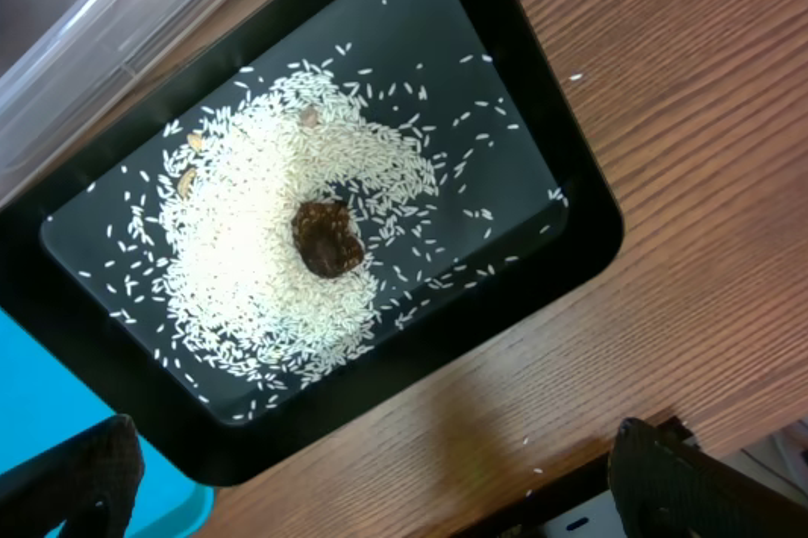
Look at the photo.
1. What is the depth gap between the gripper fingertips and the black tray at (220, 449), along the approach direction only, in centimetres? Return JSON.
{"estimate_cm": 15.4}
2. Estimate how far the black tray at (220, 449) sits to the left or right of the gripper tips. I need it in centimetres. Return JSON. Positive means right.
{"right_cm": -9.5}
